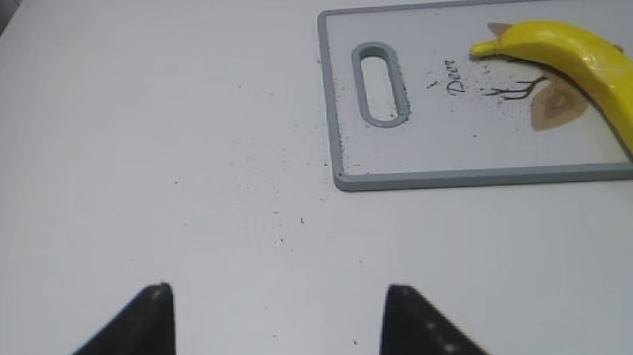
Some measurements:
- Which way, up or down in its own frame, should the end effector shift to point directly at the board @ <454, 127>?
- down
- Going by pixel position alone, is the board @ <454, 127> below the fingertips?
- no
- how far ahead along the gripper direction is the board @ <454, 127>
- 34.1 cm
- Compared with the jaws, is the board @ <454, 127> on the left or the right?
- right
